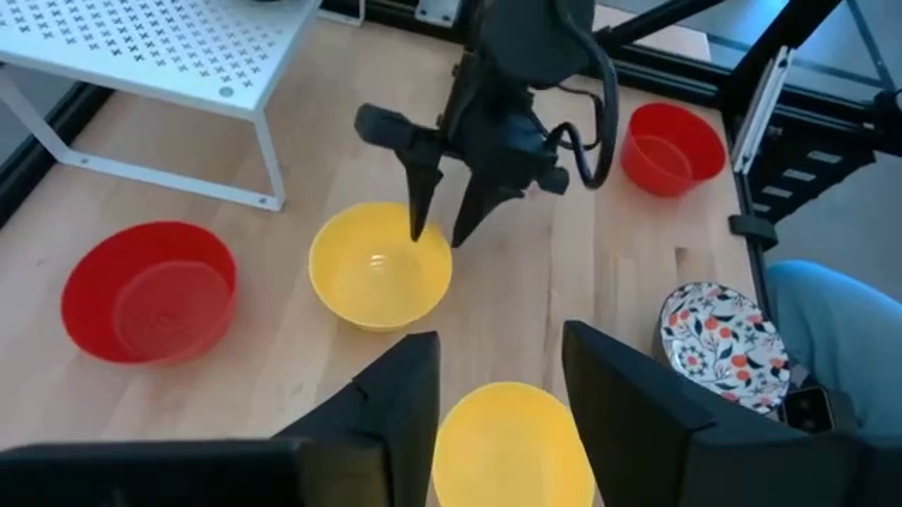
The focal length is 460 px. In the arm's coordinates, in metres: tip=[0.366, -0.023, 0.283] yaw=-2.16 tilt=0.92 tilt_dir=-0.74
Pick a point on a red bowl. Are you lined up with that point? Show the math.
Red bowl: pixel (148, 293)
Where the gripper would land if it went straight down: (397, 477)
Gap right in the picture ≈ -0.219 m
Gap up in the picture ≈ 0.134 m
Picture right, in the arm's axes = (cos(yaw), sin(yaw)) = (cos(-2.16), sin(-2.16)) = (-0.556, -0.831)
Picture up, in the arm's axes = (-sin(yaw), cos(yaw)) = (0.831, -0.556)
Move = gap right × picture right + gap up × picture up = -0.219 × (-0.556, -0.831) + 0.134 × (0.831, -0.556) = (0.233, 0.107) m
New position = tip + move = (0.366, -0.023) + (0.233, 0.107) = (0.599, 0.084) m
Distance to move = √(0.233² + 0.107²) = 0.256 m
Lined up (within 0.02 m)? 0.256 ≥ 0.02, so no
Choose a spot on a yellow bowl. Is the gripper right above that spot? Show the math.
Yellow bowl: pixel (381, 275)
Where the gripper would land if it went straight down: (397, 477)
Gap right in the picture ≈ -0.028 m
Gap up in the picture ≈ 0.166 m
Picture right, in the arm's axes = (cos(yaw), sin(yaw)) = (cos(-2.16), sin(-2.16)) = (-0.556, -0.831)
Picture up, in the arm's axes = (-sin(yaw), cos(yaw)) = (0.831, -0.556)
Move = gap right × picture right + gap up × picture up = -0.028 × (-0.556, -0.831) + 0.166 × (0.831, -0.556) = (0.154, -0.069) m
New position = tip + move = (0.366, -0.023) + (0.154, -0.069) = (0.520, -0.092) m
Distance to move = √(0.154² + (-0.069)²) = 0.169 m
Lined up (within 0.02 m)? 0.169 ≥ 0.02, so no
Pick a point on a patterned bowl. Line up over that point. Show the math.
Patterned bowl: pixel (722, 344)
Where the gripper would land if it went straight down: (397, 477)
Gap right in the picture ≈ 0.297 m
Gap up in the picture ≈ 0.118 m
Picture right, in the arm's axes = (cos(yaw), sin(yaw)) = (cos(-2.16), sin(-2.16)) = (-0.556, -0.831)
Picture up, in the arm's axes = (-sin(yaw), cos(yaw)) = (0.831, -0.556)
Move = gap right × picture right + gap up × picture up = 0.297 × (-0.556, -0.831) + 0.118 × (0.831, -0.556) = (-0.067, -0.312) m
New position = tip + move = (0.366, -0.023) + (-0.067, -0.312) = (0.299, -0.335) m
Distance to move = √((-0.067)² + (-0.312)²) = 0.319 m
Lined up before the move (within 0.02 m)? 0.319 ≥ 0.02, so no
